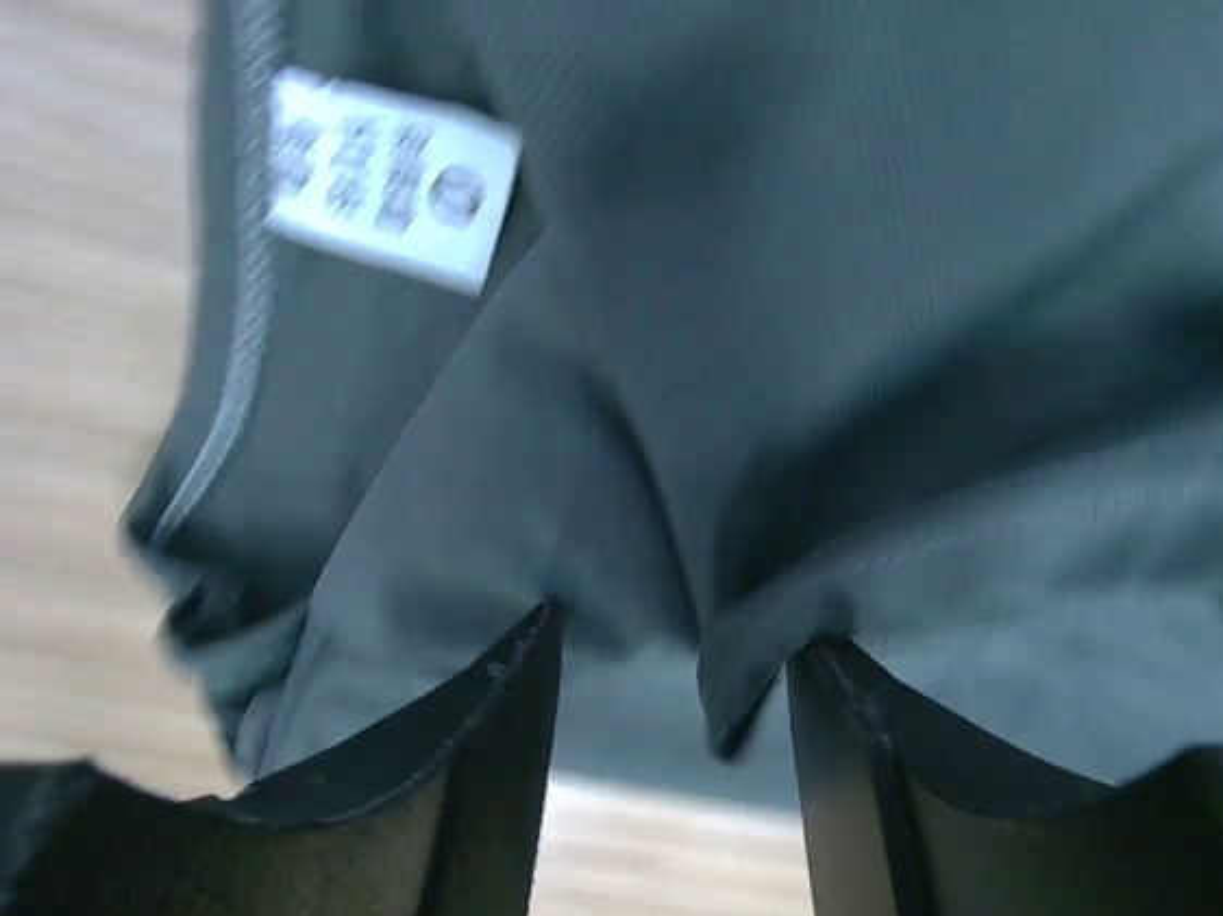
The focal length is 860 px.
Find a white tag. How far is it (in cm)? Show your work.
Position in the image: (394, 183)
Opposite edges: (272, 152), (505, 210)
Size in pixels = sqrt((505 - 272)**2 + (210 - 152)**2) = 240 px
Actual size ~ 3.1 cm
Distance from the camera = focal length * actual size / size in pixels = 860 * 3.1 / 240 = 11.1 cm
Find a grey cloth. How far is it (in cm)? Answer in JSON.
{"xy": [945, 331], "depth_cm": 13.1}
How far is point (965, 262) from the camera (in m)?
0.124
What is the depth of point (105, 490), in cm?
14.5
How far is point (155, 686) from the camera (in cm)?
17.2
